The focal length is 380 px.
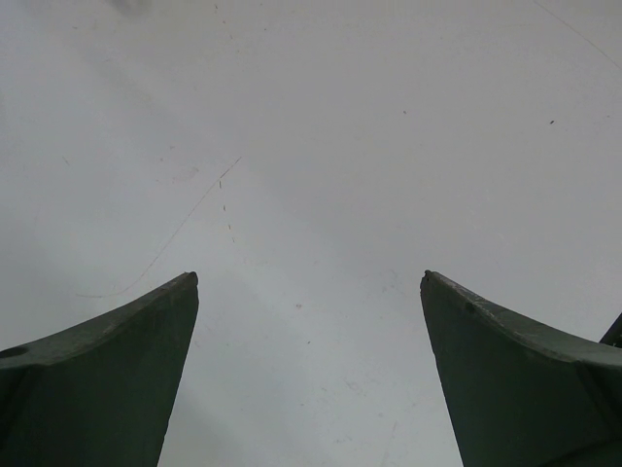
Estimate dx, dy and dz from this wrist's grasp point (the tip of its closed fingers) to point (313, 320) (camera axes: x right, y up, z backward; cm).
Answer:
(0.1, -4.7, -14.4)

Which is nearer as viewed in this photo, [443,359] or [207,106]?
[443,359]

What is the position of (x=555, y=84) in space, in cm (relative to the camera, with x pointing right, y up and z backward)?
(20.7, 13.1, -32.3)

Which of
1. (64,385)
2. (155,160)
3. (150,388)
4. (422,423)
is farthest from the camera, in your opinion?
(155,160)

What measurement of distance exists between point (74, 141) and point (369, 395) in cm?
31.0

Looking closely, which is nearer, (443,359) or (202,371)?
(443,359)

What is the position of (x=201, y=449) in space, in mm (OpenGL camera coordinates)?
(-84, -159, -280)

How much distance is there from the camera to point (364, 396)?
0.288 m

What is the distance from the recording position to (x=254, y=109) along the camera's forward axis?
0.314 m

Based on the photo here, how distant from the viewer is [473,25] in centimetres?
32.8

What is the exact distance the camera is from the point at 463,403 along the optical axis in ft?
0.356

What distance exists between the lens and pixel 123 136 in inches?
12.13

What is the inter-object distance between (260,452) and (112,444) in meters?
0.225

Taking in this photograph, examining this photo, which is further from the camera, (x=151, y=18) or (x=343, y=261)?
(x=151, y=18)

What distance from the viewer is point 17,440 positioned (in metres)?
0.063

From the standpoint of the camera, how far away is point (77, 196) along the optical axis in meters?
0.301

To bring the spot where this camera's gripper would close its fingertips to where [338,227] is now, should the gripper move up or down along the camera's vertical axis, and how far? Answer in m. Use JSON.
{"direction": "up", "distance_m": 0.025}

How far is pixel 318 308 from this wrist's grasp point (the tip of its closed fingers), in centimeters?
15.1

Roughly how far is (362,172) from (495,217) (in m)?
0.114

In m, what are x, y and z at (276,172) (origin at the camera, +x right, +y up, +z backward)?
(-0.031, 0.052, -0.308)

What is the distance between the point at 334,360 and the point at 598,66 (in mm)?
336

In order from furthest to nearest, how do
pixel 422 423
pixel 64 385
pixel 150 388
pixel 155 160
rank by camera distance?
1. pixel 155 160
2. pixel 422 423
3. pixel 150 388
4. pixel 64 385

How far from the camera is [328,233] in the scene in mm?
303

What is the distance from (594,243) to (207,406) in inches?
13.09

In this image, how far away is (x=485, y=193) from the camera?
0.310 metres

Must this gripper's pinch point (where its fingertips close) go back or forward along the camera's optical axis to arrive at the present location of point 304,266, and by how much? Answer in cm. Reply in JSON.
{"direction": "forward", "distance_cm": 14.9}

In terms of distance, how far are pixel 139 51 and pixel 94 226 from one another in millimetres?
152
